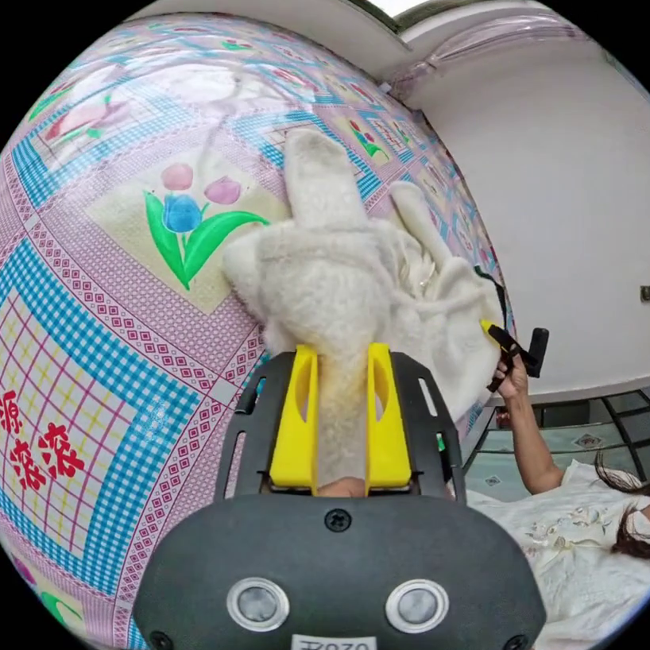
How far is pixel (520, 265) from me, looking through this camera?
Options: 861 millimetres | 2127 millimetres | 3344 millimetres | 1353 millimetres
861 millimetres
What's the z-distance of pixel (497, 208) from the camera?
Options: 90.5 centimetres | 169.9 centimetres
90.5 centimetres
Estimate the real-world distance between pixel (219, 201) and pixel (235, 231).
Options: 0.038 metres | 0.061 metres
0.038 metres
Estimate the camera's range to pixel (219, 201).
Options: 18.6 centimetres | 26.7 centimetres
18.6 centimetres
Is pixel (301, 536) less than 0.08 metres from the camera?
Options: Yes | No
Yes
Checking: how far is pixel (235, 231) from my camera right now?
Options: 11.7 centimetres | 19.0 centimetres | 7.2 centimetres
19.0 centimetres
